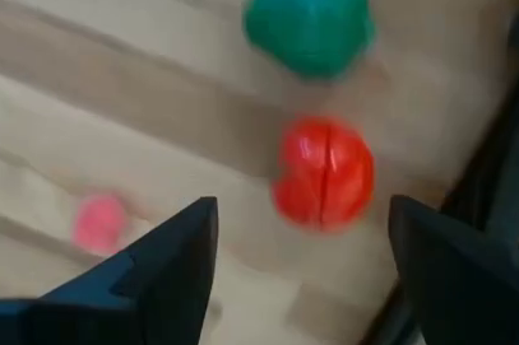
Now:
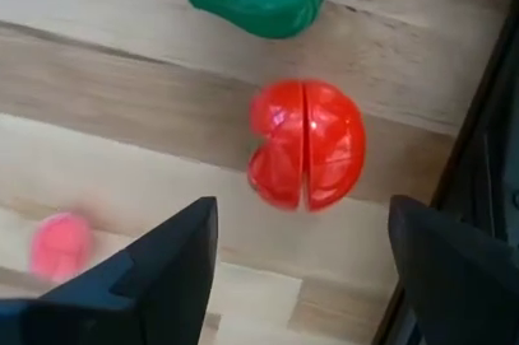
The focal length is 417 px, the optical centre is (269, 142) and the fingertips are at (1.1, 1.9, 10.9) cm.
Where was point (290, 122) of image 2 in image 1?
[314, 155]
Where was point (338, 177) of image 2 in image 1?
[347, 206]
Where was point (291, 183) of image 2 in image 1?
[308, 207]
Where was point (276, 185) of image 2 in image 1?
[295, 205]
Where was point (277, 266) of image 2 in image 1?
[278, 272]
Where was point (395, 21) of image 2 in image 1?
[414, 81]
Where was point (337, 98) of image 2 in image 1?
[356, 141]
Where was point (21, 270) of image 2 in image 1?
[61, 239]
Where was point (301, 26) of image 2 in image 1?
[335, 74]
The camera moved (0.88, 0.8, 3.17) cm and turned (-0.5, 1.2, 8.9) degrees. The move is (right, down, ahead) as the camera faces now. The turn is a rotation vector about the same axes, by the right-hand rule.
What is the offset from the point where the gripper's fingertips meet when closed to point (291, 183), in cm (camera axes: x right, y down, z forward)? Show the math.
Match in image 1: (308, 207)
Lens distortion: small
Corrected for the turn = (308, 207) rotated by (0.5, -1.2, -8.9) degrees = (308, 197)
Shift in x = 308 - 291 = 17 px
Pixels from centre = 308 - 269 = 39 px
Depth = (focal length * move right - pixels from centre * move ahead) / shift = (417 * 0.88 - 39 * 3.17) / 17 = (366.96 - 123.63) / 17 = 243.33 / 17 = 14.3 cm
Right of the camera = (x - centre x) * depth / focal length = (291 - 269) * 14.3 / 417 = 0.8 cm
Down from the camera = (y - centre y) * depth / focal length = (183 - 142) * 14.3 / 417 = 1.4 cm
From the fingertips = (right, down, depth) - fingertips = (0.8, 1.4, 14.3) - (1.1, 1.9, 10.9) = (-0.3, -0.5, 3.4) cm
Between the fingers? no
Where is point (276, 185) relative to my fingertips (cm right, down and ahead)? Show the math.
Match in image 1: (295, 205)
Lens distortion: small
Corrected for the turn = (295, 205) rotated by (0.5, -1.2, -8.9) degrees = (295, 197)
Shift in x = 295 - 276 = 19 px
Pixels from centre = 295 - 269 = 26 px
Depth = (focal length * move right - pixels from centre * move ahead) / shift = (417 * 0.88 - 26 * 3.17) / 19 = (366.96 - 82.42) / 19 = 284.54 / 19 = 15.0 cm
Right of the camera = (x - centre x) * depth / focal length = (276 - 269) * 15.0 / 417 = 0.3 cm
Down from the camera = (y - centre y) * depth / focal length = (185 - 142) * 15.0 / 417 = 1.5 cm
From the fingertips = (right, down, depth) - fingertips = (0.3, 1.5, 15.0) - (1.1, 1.9, 10.9) = (-0.8, -0.4, 4.1) cm
Between the fingers? no
